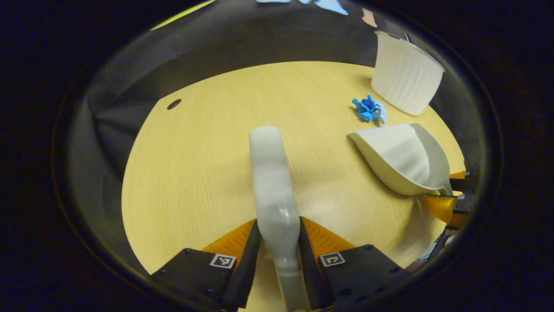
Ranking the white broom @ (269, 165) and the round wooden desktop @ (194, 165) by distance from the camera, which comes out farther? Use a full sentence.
Between the white broom @ (269, 165) and the round wooden desktop @ (194, 165), the greater distance from the camera belongs to the round wooden desktop.
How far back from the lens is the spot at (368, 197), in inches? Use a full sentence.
The spot at (368, 197) has a depth from the camera of 6.1 inches.
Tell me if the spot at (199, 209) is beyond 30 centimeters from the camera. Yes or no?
No
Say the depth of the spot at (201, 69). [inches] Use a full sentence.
From the viewpoint of this photo, the spot at (201, 69) is 14.4 inches away.
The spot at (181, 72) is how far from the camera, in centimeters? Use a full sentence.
Looking through the camera, the spot at (181, 72) is about 33.8 centimeters away.
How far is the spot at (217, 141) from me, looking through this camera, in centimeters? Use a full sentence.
The camera is separated from the spot at (217, 141) by 22.2 centimeters.
